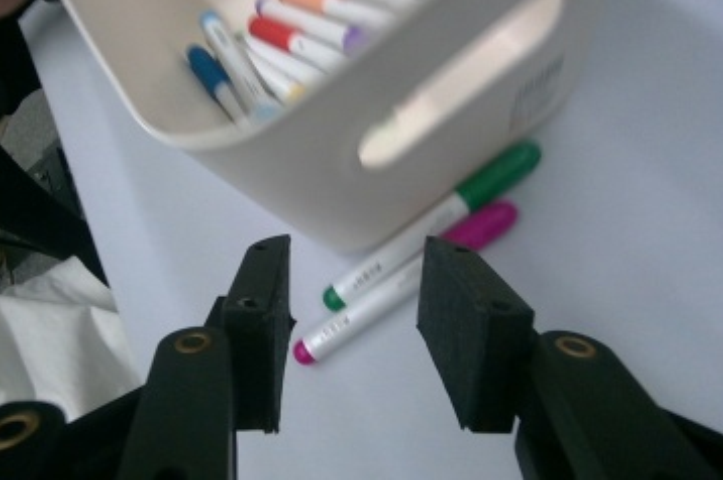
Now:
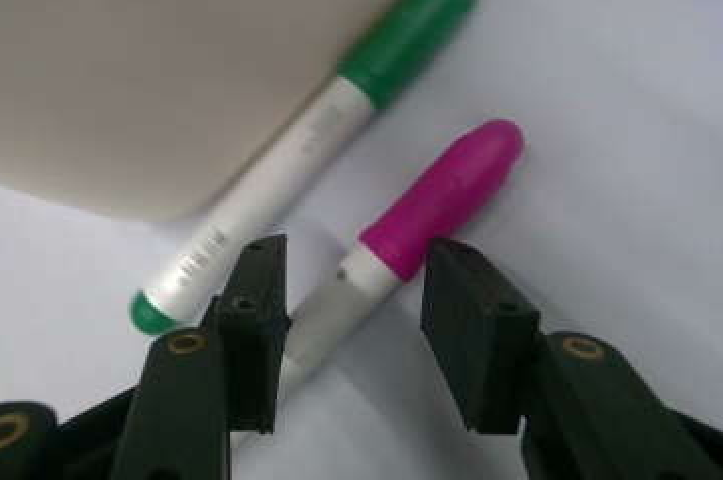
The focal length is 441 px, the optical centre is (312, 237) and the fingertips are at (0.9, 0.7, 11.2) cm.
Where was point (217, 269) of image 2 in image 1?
[373, 282]
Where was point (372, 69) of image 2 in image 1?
[473, 192]
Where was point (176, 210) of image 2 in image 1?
[356, 248]
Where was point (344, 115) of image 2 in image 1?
[453, 215]
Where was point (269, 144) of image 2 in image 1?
[410, 222]
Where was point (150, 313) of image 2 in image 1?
[334, 298]
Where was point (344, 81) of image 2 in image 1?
[456, 196]
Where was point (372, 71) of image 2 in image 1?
[473, 193]
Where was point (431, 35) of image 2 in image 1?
[509, 178]
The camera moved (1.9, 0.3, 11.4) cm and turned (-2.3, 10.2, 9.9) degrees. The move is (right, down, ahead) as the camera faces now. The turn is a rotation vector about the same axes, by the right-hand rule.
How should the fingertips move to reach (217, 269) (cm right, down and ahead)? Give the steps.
Match in image 1: (373, 282)
Lens distortion: small
Without the rotation = (373, 282) rotated by (2.3, -10.2, -9.9) degrees = (300, 260)
Parallax in x = 300 - 217 = 83 px
Pixels from centre = 300 - 312 = -12 px
Depth = (focal length * move right - pixels from centre * move ahead) / parallax = (441 * 1.9 - (-12) * 11.4) / 83 = (837.9 - (-136.8)) / 83 = 974.7 / 83 = 11.7 cm
Right of the camera = (x - centre x) * depth / focal length = (217 - 312) * 11.7 / 441 = -2.5 cm
Down from the camera = (y - centre y) * depth / focal length = (269 - 237) * 11.7 / 441 = 0.8 cm
From the fingertips = (right, down, depth) - fingertips = (-2.5, 0.8, 11.7) - (0.9, 0.7, 11.2) = (-3.4, 0.1, 0.5) cm
Between the fingers? maybe
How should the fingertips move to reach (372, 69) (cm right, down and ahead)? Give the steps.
Match in image 1: (473, 192)
Lens distortion: small
Without the rotation = (473, 192) rotated by (2.3, -10.2, -9.9) degrees = (379, 157)
Parallax in y = 157 - 69 = 88 px
Pixels from centre = 157 - 237 = -80 px
Depth = (focal length * move down - pixels from centre * move ahead) / parallax = (441 * 0.3 - (-80) * 11.4) / 88 = (132.3 - (-912)) / 88 = 1044.3 / 88 = 11.9 cm
Right of the camera = (x - centre x) * depth / focal length = (372 - 312) * 11.9 / 441 = 1.6 cm
Down from the camera = (y - centre y) * depth / focal length = (69 - 237) * 11.9 / 441 = -4.5 cm
From the fingertips = (right, down, depth) - fingertips = (1.6, -4.5, 11.9) - (0.9, 0.7, 11.2) = (0.7, -5.2, 0.7) cm
Between the fingers? no
